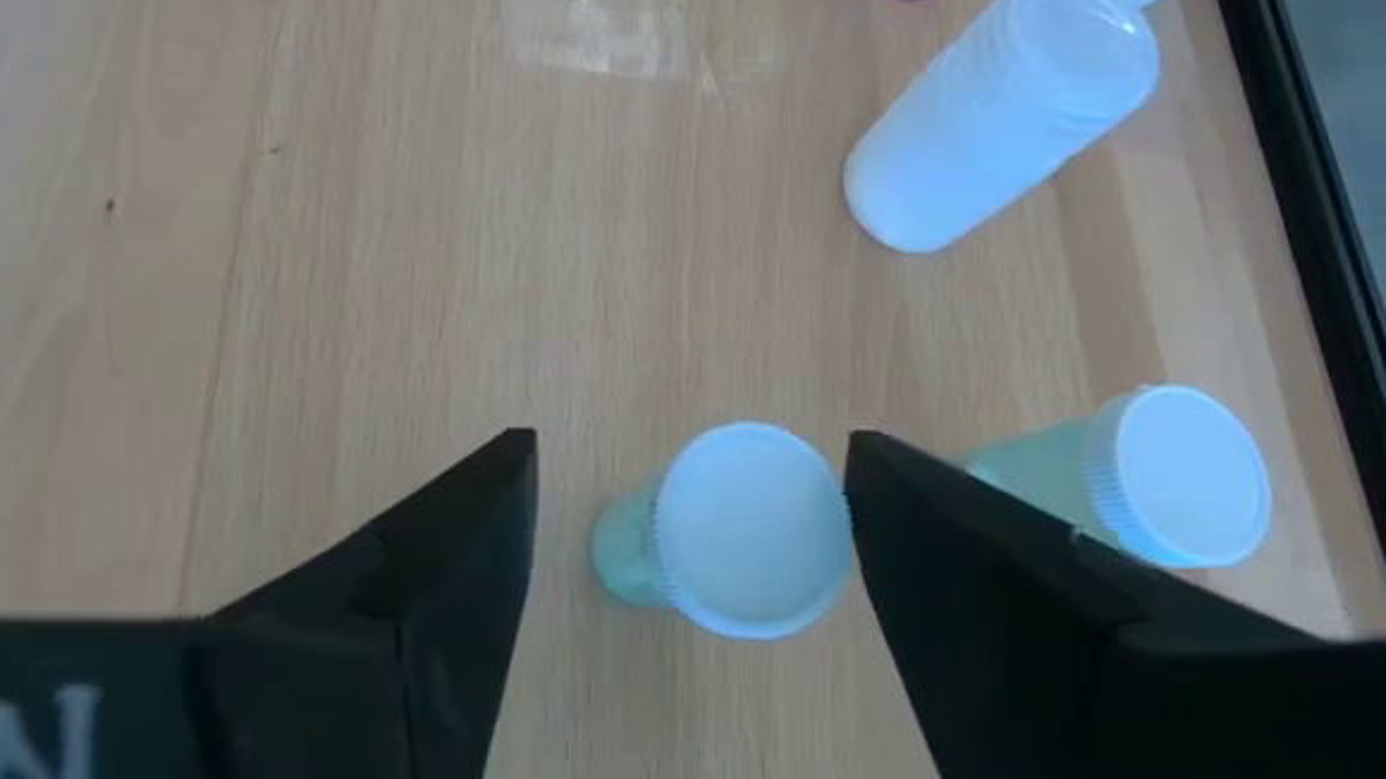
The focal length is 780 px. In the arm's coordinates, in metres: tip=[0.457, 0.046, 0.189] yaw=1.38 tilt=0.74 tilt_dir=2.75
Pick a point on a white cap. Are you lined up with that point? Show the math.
White cap: pixel (746, 526)
Spot straight below the gripper: (695, 481)
Error right in the picture ≈ 0.002 m
Error up in the picture ≈ -0.008 m
Picture right, in the arm's axes = (cos(yaw), sin(yaw)) = (cos(1.38), sin(1.38)) = (0.190, 0.982)
Picture up, in the arm's axes = (-sin(yaw), cos(yaw)) = (-0.982, 0.190)
Move = error right · picture right + error up · picture up = 0.002 · (0.190, 0.982) + (-0.008) · (-0.982, 0.190) = (0.008, 0.000) m
New position = tip + move = (0.457, 0.046) + (0.008, 0.000) = (0.465, 0.046) m
Length of the move = √(0.008² + 0.000²) = 0.008 m
Lined up (within 0.02 m)? 0.008 < 0.02, so yes
